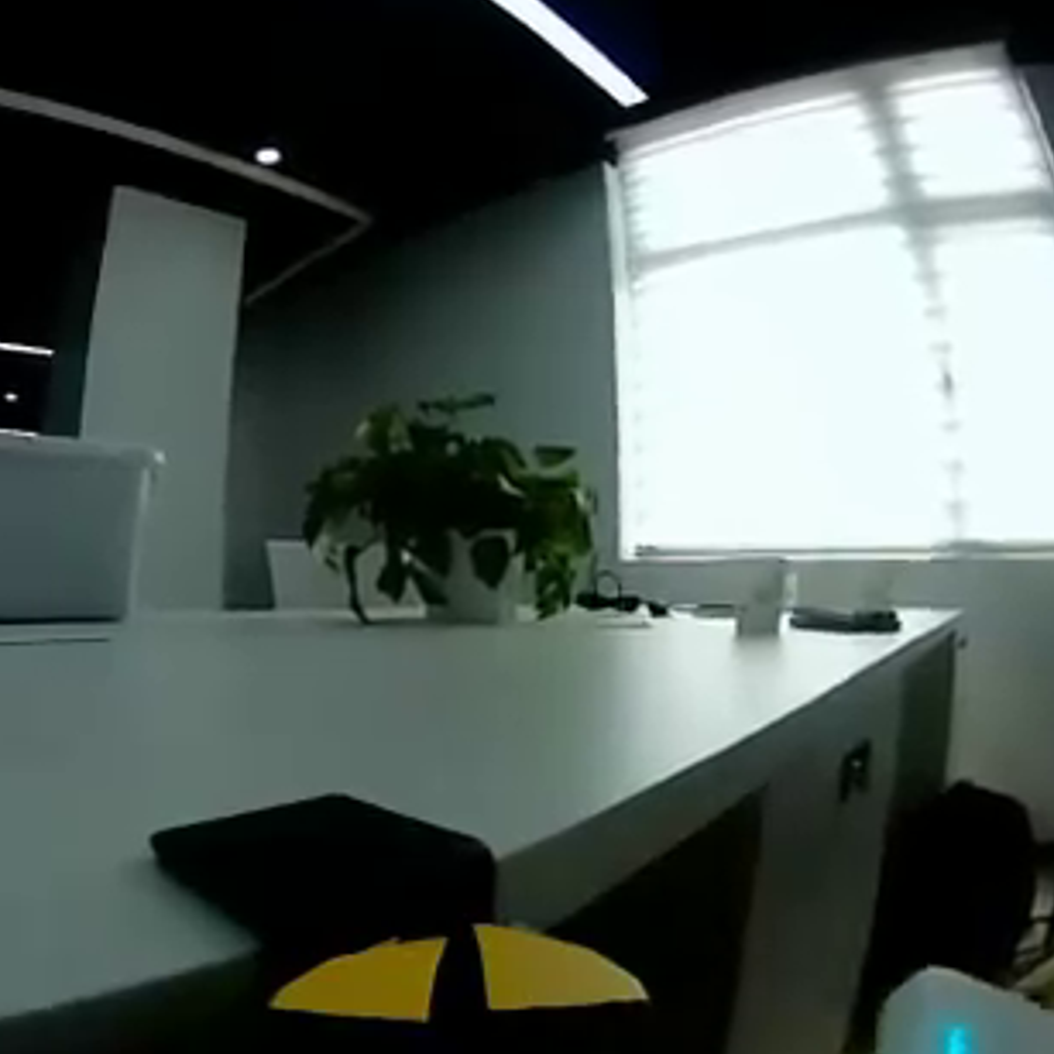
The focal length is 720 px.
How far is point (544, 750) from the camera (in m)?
0.24
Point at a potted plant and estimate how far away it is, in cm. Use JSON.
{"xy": [451, 509], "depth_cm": 98.8}
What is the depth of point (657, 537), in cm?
270.6
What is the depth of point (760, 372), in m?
2.40
